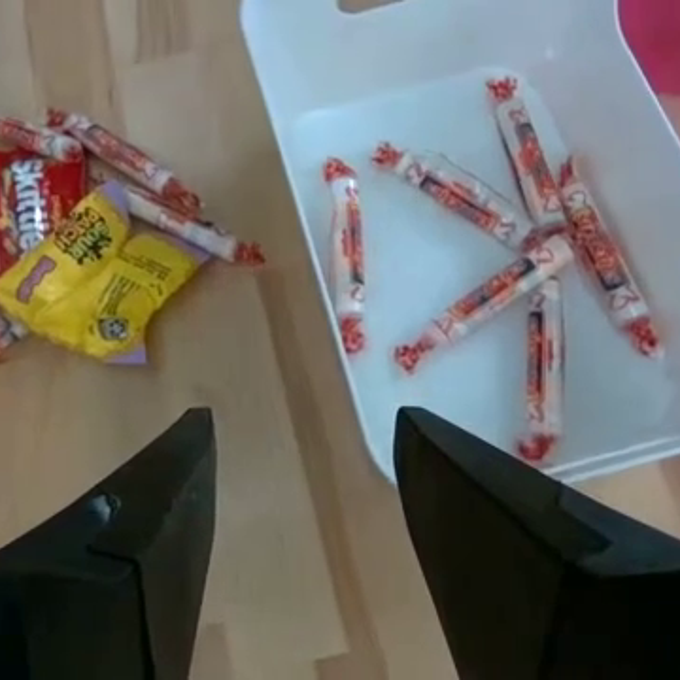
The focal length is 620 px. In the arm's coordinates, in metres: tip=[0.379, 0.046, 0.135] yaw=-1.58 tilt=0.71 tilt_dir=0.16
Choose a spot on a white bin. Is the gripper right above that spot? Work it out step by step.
White bin: pixel (373, 74)
Where the gripper would land: (342, 502)
Error right in the picture: about 0.022 m
Error up in the picture: about 0.183 m
Picture right, in the arm's axes = (cos(yaw), sin(yaw)) = (cos(-1.58), sin(-1.58)) = (-0.009, -1.000)
Picture up, in the arm's axes = (-sin(yaw), cos(yaw)) = (1.000, -0.009)
Move = error right * picture right + error up * picture up = 0.022 * (-0.009, -1.000) + 0.183 * (1.000, -0.009) = (0.183, -0.024) m
Goal = tip + move = (0.379, 0.046) + (0.183, -0.024) = (0.562, 0.022) m
Length of the move = sqrt(0.183^2 + (-0.024)^2) = 0.185 m
Lined up (within 0.02 m)? 0.185 >= 0.02, so no
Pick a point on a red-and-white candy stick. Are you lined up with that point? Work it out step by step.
Red-and-white candy stick: pixel (475, 310)
Where the gripper would land: (342, 502)
Error right in the picture: about 0.054 m
Error up in the picture: about 0.071 m
Picture right, in the arm's axes = (cos(yaw), sin(yaw)) = (cos(-1.58), sin(-1.58)) = (-0.009, -1.000)
Picture up, in the arm's axes = (-sin(yaw), cos(yaw)) = (1.000, -0.009)
Move = error right * picture right + error up * picture up = 0.054 * (-0.009, -1.000) + 0.071 * (1.000, -0.009) = (0.071, -0.055) m
Goal = tip + move = (0.379, 0.046) + (0.071, -0.055) = (0.450, -0.009) m
Length of the move = sqrt(0.071^2 + (-0.055)^2) = 0.090 m
Lined up (within 0.02 m)? 0.090 >= 0.02, so no
